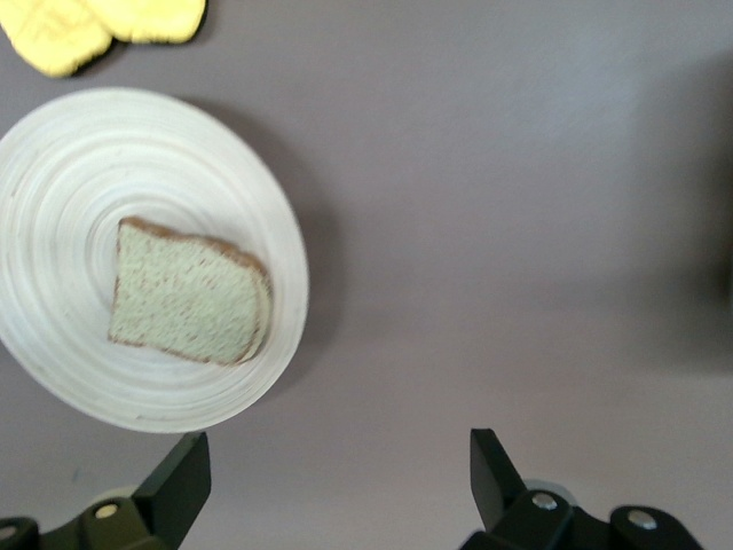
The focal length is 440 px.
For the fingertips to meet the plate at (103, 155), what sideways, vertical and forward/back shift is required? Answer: 0.209 m left, then 0.137 m up, then 0.222 m forward.
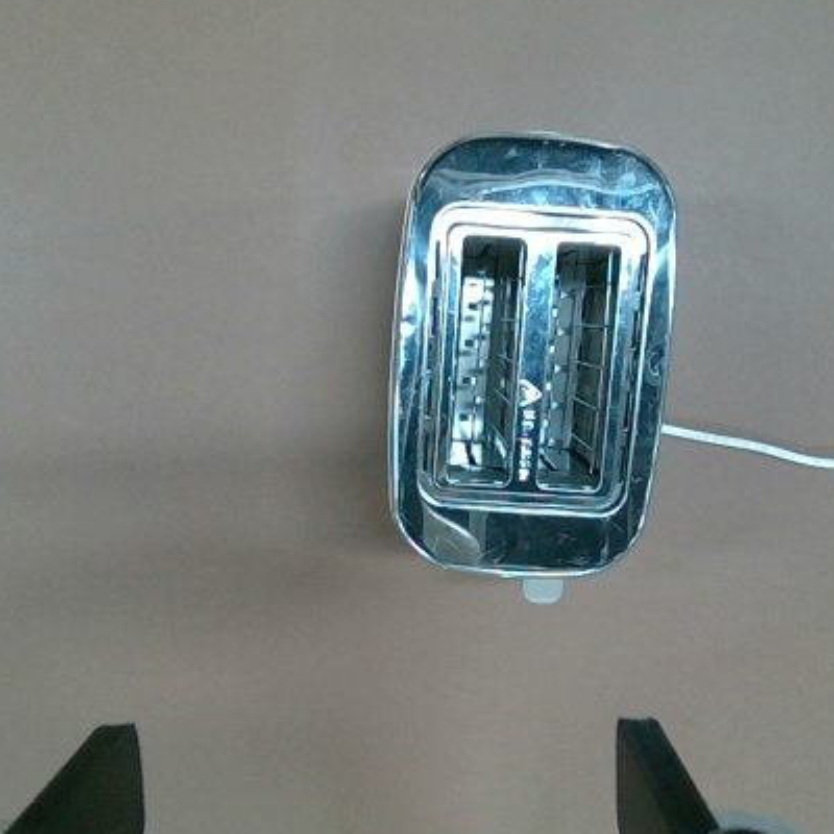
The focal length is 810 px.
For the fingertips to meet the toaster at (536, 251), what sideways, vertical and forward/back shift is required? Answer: 0.071 m right, then 0.130 m up, then 0.294 m forward.
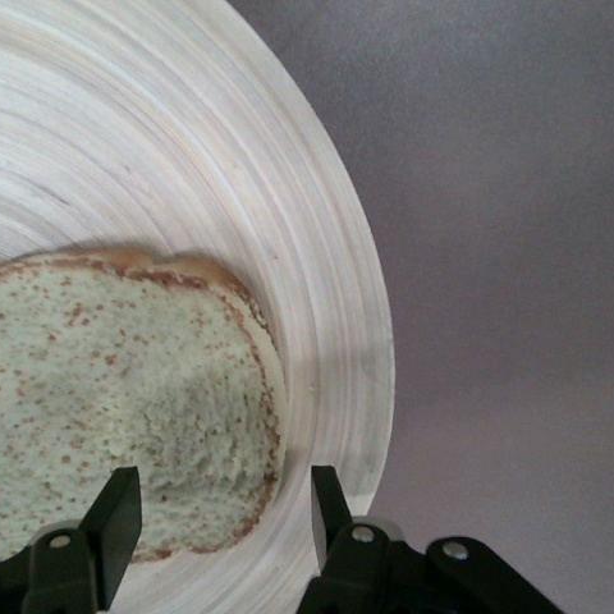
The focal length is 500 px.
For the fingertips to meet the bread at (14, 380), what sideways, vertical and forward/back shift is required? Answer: 0.069 m left, then 0.036 m up, then 0.002 m forward.
